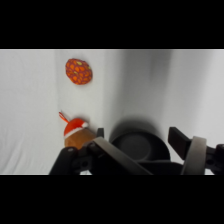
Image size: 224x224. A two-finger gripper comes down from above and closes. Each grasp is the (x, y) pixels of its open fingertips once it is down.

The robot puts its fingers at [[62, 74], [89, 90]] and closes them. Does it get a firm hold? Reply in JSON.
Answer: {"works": false, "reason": "slips"}

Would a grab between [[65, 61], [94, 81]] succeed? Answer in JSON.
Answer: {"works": true}

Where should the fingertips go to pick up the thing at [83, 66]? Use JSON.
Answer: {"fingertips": [[65, 64], [94, 80]]}

